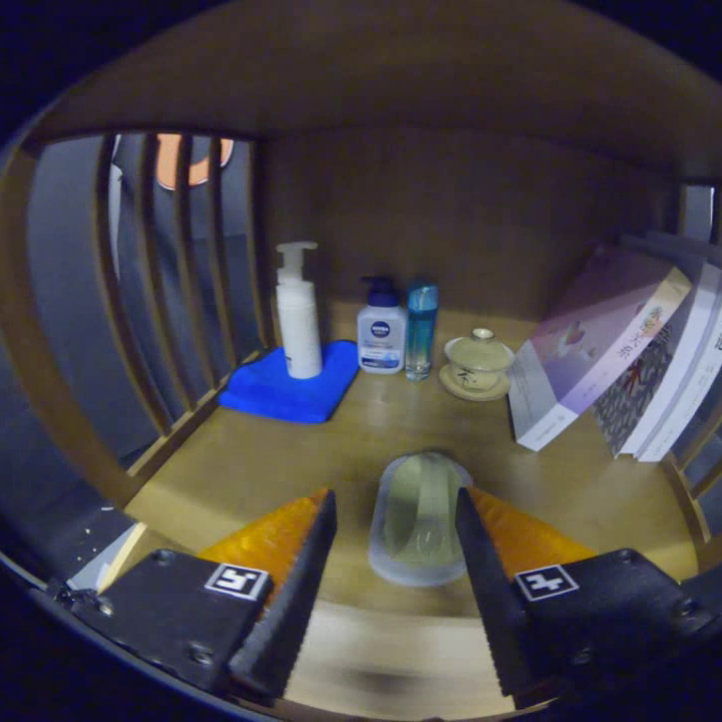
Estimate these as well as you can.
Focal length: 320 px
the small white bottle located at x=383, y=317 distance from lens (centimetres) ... 37.4
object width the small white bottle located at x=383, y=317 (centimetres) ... 5.9
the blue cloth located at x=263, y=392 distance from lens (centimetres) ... 33.3
